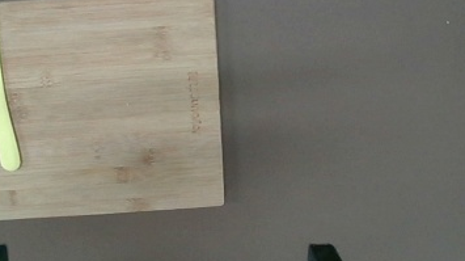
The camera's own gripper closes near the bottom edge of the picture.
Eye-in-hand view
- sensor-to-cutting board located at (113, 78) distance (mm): 534
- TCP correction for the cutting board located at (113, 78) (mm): left 72 / up 14
